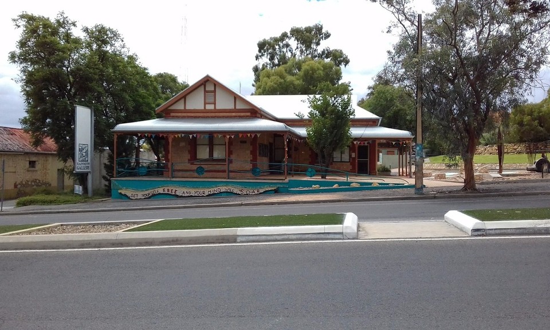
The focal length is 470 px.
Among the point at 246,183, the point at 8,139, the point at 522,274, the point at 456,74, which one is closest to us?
the point at 522,274

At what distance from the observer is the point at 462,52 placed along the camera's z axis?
59.0 ft

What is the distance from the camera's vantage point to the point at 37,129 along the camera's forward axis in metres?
27.2

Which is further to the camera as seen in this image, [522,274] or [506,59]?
[506,59]

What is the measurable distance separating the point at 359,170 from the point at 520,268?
22.3 m

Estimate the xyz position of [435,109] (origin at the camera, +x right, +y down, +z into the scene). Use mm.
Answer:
(6272, -2188, 18344)

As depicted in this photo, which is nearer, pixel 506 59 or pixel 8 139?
pixel 506 59

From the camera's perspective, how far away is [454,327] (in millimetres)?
4980

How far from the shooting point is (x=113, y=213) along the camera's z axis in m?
18.8

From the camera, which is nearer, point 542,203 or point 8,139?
point 542,203

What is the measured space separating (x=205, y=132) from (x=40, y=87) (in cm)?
1036

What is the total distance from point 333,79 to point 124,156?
28.8 m

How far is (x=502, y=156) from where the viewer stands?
28.8m

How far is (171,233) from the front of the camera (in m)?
10.0

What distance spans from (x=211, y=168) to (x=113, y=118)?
8.04 m

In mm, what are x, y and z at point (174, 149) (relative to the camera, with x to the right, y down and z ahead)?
(-5733, -898, 26703)

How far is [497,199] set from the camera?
1700 centimetres

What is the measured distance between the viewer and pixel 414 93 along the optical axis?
750 inches

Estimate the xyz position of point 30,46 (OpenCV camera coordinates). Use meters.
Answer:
(-13.65, -6.61, 26.17)

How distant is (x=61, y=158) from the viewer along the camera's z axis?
28.7 m

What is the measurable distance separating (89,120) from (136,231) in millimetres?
16090

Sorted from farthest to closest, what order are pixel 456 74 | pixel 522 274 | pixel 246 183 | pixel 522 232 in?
pixel 246 183, pixel 456 74, pixel 522 232, pixel 522 274

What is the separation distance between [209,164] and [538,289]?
21.1m
